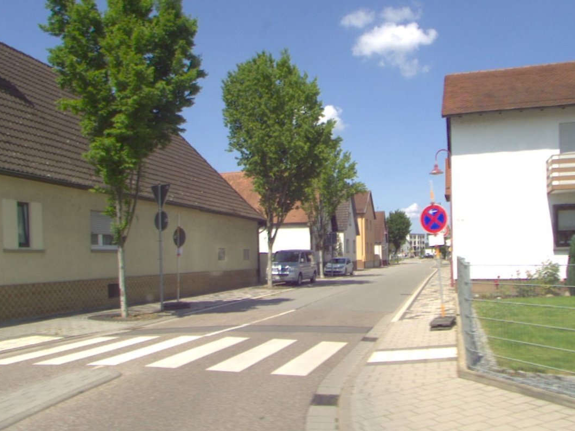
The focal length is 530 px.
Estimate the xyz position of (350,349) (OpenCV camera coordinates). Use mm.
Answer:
(1132, 2299, 9280)

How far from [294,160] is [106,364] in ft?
60.3

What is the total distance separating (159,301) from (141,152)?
6.80 metres

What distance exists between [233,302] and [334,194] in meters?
19.5

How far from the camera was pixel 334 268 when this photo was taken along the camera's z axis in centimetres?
4141

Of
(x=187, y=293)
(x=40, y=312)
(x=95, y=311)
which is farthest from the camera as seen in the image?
(x=187, y=293)

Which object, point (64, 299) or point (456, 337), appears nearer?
point (456, 337)

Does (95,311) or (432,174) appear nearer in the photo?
(95,311)

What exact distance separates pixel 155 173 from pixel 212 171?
7508 mm

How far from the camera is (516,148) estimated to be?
60.2ft

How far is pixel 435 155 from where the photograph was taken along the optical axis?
2406 cm

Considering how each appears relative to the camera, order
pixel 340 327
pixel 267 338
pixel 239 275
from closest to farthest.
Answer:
pixel 267 338 → pixel 340 327 → pixel 239 275

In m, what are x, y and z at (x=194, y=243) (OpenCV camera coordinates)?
(-4.18, 1.26, 24.18)

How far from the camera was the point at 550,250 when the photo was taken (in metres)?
17.8

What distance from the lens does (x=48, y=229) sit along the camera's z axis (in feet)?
51.6

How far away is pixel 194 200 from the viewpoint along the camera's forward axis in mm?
24058

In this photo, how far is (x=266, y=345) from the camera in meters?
9.60

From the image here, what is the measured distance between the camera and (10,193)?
47.9 feet

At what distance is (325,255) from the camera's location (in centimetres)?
4744

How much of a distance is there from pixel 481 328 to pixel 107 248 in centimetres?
1312

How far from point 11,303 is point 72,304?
231 centimetres

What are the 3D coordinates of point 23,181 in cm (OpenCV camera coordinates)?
(-720, -87, 1504)
